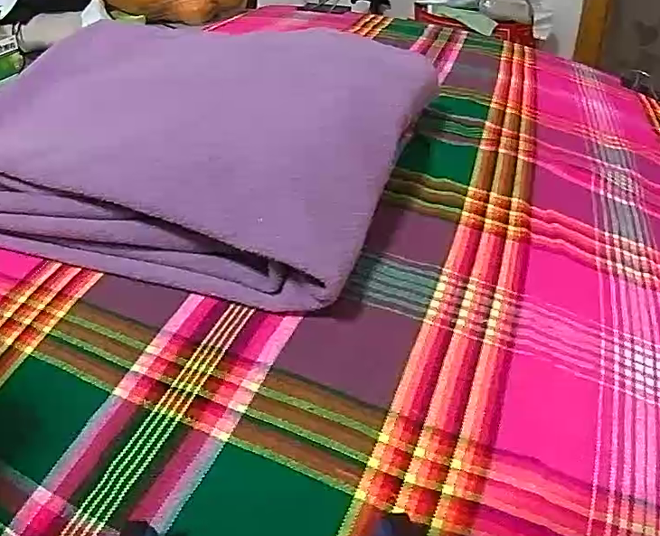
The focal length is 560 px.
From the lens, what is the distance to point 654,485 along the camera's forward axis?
0.435 feet

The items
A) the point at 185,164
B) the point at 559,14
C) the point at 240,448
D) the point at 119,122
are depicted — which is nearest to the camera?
the point at 240,448

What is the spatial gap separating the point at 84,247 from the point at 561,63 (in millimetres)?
454

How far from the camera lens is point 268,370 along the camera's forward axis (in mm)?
160

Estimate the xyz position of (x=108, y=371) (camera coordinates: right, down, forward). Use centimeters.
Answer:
(-6.7, 3.0, 15.7)

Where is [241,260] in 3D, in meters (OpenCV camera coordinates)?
(-0.029, -0.003, 0.183)

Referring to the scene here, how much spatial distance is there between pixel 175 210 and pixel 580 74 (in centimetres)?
42.2

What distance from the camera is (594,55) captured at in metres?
1.35

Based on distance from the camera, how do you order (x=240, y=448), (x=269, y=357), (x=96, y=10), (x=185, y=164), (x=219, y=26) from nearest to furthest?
(x=240, y=448) → (x=269, y=357) → (x=185, y=164) → (x=219, y=26) → (x=96, y=10)

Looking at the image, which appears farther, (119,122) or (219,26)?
(219,26)

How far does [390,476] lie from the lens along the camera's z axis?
0.438ft

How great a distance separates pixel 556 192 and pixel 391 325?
5.31 inches

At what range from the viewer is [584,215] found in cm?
24.4

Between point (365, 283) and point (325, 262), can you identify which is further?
point (365, 283)

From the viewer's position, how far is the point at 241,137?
197 mm

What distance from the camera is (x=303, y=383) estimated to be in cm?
15.6

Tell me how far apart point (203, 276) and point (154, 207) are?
2.9cm

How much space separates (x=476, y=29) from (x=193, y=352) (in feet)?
4.18

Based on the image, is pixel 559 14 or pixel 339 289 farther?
pixel 559 14

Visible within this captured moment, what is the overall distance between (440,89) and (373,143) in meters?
0.18

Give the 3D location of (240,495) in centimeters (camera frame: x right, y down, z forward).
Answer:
(-2.2, 5.6, 12.7)

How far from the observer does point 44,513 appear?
0.387 ft

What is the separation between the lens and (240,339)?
169 millimetres
